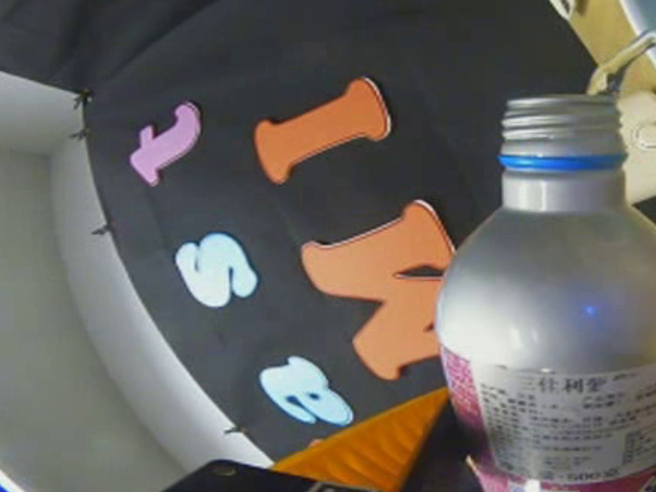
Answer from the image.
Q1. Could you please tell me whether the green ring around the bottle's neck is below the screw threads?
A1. The ring is below the threads, but it is blue rather than green.

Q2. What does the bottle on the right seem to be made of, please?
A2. Metal, likely aluminium

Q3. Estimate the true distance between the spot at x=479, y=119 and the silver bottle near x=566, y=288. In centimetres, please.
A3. 66.6 centimeters

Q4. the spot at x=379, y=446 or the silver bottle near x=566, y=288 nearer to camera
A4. the silver bottle near x=566, y=288

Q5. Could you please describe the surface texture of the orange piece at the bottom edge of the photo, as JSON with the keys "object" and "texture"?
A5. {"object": "orange piece at the bottom edge", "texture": "ridged"}

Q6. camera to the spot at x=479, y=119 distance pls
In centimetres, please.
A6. 68.8 centimeters

